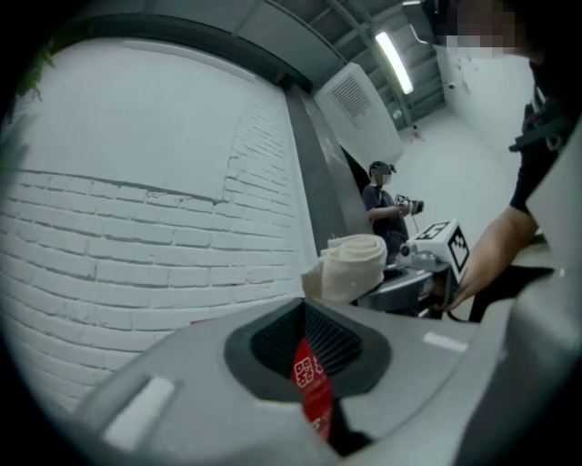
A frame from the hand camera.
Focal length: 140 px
<question>If you stretched a string from the spot at column 220, row 217 straight to the spot at column 289, row 204, how long would it be?</question>
<answer>Roughly 39.2 centimeters in a straight line.</answer>
<question>The spot at column 272, row 283 — depth?</question>
<answer>Approximately 53.2 centimeters.</answer>
<question>Where along the depth axis is the spot at column 175, row 290, counting from the camera?</question>
<answer>Close to 30.5 centimeters.</answer>
<question>If I'm looking through this camera, how far away is the spot at column 372, row 321?</question>
<answer>6.3 centimeters from the camera.</answer>
<question>For this photo, is the spot at column 289, row 204 or the spot at column 177, row 171 closer to the camera?</question>
<answer>The spot at column 177, row 171 is closer to the camera.</answer>
